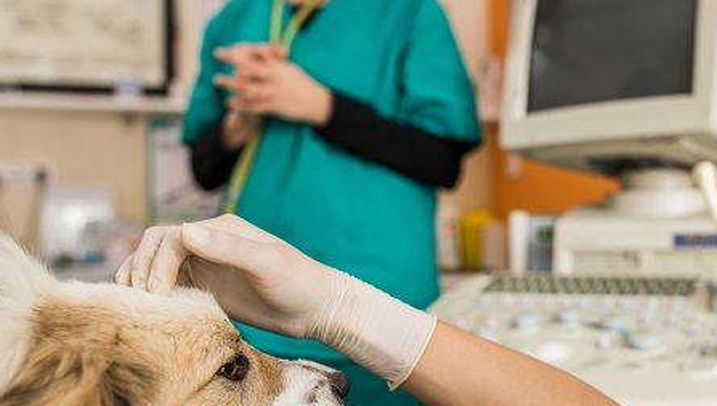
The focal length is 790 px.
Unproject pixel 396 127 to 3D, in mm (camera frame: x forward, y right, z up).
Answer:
(1230, 61, 116)

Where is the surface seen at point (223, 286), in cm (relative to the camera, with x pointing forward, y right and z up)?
(68, -11, -7)

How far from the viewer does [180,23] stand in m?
2.80

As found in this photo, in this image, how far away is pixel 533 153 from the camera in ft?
4.20

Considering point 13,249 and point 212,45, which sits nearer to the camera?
point 13,249

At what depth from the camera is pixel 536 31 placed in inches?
50.6

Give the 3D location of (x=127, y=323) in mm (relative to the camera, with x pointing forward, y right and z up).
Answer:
(610, -170, -90)

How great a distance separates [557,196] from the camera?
2.31 meters

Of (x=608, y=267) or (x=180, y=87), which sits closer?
(x=608, y=267)

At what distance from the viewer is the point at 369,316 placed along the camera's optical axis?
625 millimetres

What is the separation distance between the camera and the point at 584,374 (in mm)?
756

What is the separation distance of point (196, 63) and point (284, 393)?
2303 mm

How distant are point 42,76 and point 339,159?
176 centimetres

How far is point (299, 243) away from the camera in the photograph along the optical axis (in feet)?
3.77

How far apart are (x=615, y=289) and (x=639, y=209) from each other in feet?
0.87

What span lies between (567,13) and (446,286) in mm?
1238

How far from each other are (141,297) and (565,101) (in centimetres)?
79

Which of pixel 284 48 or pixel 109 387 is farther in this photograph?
pixel 284 48

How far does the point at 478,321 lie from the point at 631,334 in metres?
0.19

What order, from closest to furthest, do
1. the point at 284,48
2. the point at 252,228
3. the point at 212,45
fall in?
1. the point at 252,228
2. the point at 284,48
3. the point at 212,45

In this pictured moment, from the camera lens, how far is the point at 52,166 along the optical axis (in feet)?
9.01

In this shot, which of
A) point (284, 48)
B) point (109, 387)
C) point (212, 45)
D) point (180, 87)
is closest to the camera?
point (109, 387)

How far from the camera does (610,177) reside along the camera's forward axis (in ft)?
4.71
